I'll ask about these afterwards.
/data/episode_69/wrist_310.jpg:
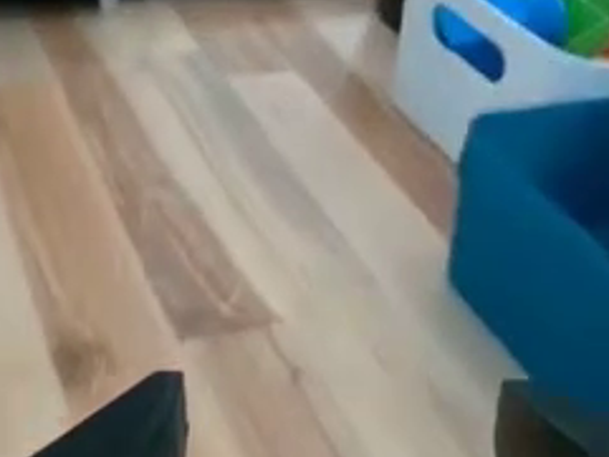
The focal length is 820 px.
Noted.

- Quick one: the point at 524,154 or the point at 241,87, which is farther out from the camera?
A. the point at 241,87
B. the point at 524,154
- A
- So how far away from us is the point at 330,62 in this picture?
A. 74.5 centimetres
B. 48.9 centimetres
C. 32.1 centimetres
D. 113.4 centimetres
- B
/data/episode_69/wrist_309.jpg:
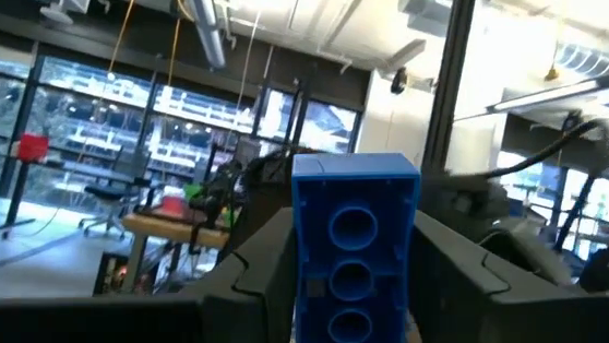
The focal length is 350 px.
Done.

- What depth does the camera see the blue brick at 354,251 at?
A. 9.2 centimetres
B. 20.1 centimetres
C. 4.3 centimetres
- A
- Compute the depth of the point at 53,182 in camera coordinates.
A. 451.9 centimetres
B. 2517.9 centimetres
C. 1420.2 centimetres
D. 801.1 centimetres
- A
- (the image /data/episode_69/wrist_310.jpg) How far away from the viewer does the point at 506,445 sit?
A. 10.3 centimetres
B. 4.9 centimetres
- A
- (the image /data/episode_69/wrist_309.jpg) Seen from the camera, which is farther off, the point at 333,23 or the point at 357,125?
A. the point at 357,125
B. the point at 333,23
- A
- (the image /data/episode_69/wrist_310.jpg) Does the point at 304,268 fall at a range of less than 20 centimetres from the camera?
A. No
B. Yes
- A
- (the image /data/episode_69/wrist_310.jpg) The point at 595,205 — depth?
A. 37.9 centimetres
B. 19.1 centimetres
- A
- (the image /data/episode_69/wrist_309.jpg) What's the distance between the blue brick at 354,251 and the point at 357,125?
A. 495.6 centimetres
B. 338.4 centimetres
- A
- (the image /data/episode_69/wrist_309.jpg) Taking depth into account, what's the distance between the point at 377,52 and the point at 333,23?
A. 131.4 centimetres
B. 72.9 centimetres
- B
